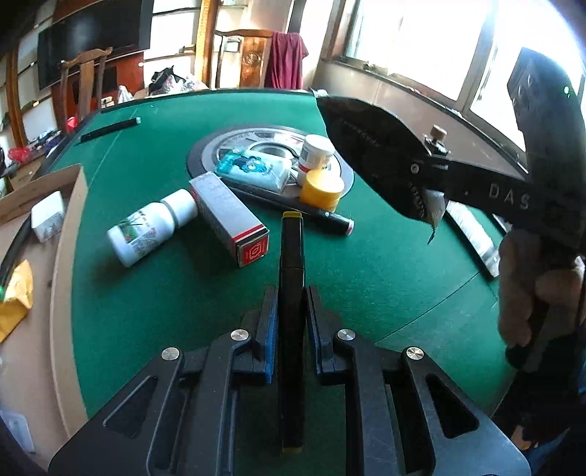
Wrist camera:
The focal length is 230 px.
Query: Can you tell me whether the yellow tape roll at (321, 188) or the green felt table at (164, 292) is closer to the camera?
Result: the green felt table
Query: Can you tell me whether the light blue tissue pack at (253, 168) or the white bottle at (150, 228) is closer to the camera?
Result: the white bottle
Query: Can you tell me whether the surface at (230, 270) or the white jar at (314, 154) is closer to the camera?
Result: the surface at (230, 270)
